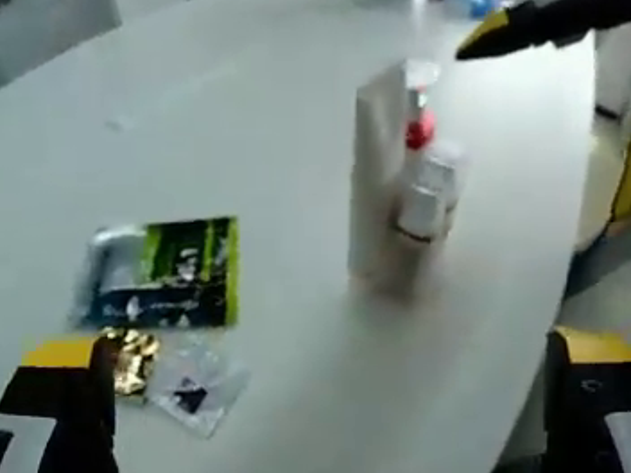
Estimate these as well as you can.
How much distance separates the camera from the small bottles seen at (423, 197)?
About 219 millimetres
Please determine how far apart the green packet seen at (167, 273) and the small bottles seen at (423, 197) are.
About 230 millimetres
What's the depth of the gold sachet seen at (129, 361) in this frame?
About 267 millimetres
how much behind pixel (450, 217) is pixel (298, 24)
About 484 millimetres
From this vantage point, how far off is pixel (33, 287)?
About 308 millimetres
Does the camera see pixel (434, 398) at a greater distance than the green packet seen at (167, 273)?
No
